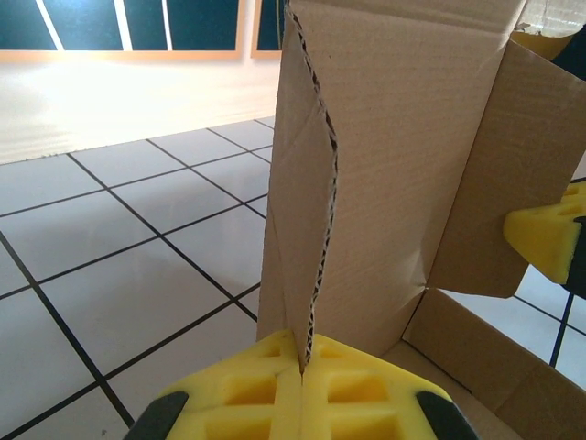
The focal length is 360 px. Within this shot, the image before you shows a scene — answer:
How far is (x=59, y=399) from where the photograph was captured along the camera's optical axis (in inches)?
7.62

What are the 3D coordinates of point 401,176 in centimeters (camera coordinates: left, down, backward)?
(-4.6, -1.9, -15.2)

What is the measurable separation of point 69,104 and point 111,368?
31.8cm

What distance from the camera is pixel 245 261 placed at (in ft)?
1.023

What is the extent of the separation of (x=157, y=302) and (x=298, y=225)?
0.215m

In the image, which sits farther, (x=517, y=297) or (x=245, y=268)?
(x=517, y=297)

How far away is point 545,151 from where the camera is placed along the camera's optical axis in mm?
171

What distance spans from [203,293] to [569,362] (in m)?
0.282

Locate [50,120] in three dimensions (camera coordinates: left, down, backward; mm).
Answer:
(263, -111, -392)

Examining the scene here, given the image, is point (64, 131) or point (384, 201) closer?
point (384, 201)

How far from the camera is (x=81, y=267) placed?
0.276 metres

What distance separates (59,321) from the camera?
23.3 centimetres

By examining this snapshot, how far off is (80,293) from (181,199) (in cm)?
14.9

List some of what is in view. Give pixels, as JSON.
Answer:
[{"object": "box floor", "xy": [434, 380]}]

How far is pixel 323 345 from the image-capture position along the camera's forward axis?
0.085 metres

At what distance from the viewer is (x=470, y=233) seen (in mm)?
206

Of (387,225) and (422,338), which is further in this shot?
(422,338)

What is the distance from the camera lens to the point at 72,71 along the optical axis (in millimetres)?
387
